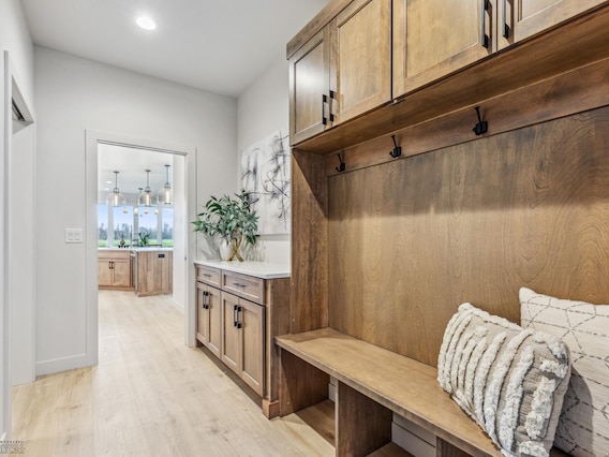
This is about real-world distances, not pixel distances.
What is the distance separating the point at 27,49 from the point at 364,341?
3.17 m

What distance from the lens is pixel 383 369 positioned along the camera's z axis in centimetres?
155

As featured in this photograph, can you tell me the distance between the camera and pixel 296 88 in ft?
6.70

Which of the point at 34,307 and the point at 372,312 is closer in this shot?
the point at 372,312

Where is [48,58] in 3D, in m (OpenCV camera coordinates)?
(-2.18, -1.45, 2.80)

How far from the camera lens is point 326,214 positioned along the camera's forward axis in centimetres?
225

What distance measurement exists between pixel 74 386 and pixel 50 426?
0.55m

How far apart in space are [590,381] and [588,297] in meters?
0.31

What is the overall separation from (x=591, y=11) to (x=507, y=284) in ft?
3.03

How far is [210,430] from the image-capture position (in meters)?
1.94

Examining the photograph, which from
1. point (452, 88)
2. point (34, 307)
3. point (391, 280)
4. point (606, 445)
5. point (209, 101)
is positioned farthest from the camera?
point (209, 101)

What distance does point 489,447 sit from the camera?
39.1 inches

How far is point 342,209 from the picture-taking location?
7.04 feet

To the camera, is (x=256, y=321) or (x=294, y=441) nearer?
(x=294, y=441)

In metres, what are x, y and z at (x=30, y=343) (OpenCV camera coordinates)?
(-2.16, 0.91, 2.58)

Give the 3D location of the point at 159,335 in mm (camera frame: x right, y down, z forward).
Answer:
(-1663, 1222, 3754)

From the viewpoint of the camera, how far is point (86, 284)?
290cm

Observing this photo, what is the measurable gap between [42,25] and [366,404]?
3.45 meters

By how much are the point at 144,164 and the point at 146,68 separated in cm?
391

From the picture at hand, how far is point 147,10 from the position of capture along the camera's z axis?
2.30 metres

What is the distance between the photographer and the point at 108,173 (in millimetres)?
7512

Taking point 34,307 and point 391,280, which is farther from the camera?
point 34,307

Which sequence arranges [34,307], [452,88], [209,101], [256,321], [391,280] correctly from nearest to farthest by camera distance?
[452,88] < [391,280] < [256,321] < [34,307] < [209,101]
